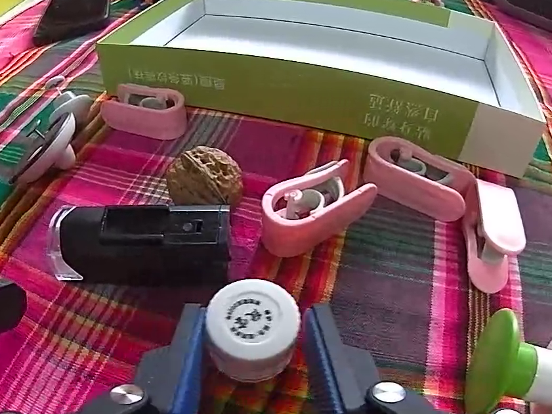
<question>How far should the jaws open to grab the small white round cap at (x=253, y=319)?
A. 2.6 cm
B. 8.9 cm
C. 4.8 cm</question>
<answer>A</answer>
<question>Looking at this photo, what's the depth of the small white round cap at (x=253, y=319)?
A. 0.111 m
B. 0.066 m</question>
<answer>A</answer>
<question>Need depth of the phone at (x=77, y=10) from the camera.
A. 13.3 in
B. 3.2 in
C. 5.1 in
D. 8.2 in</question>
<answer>A</answer>
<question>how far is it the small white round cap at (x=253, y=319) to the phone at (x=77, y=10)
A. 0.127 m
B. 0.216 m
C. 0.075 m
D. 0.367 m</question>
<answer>D</answer>
